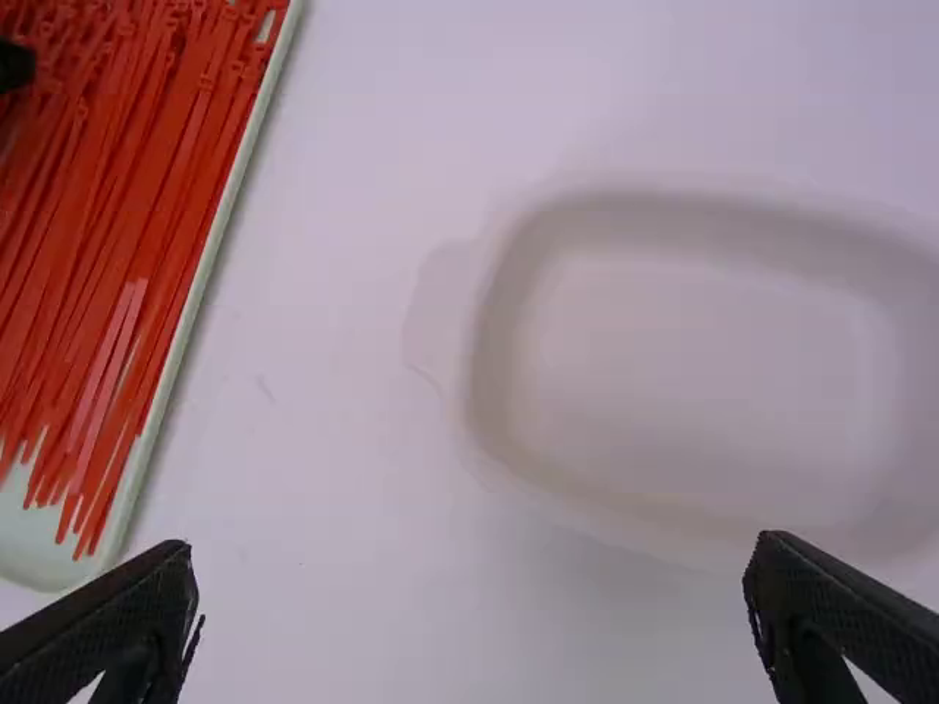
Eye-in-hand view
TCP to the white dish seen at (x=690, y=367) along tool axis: 6.2 inches.
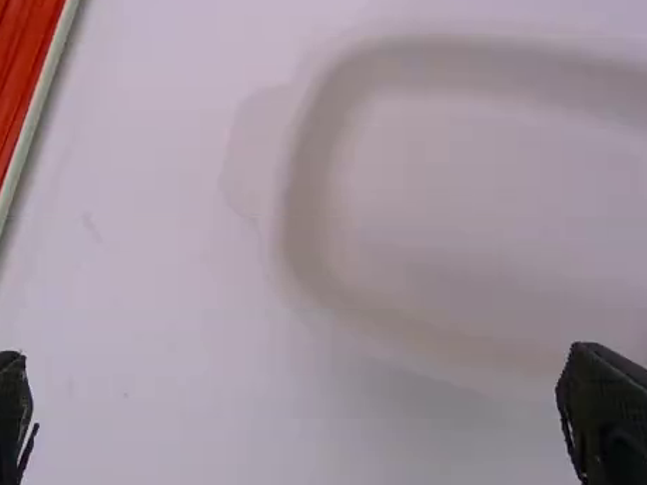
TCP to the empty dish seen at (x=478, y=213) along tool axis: 6.1 inches.
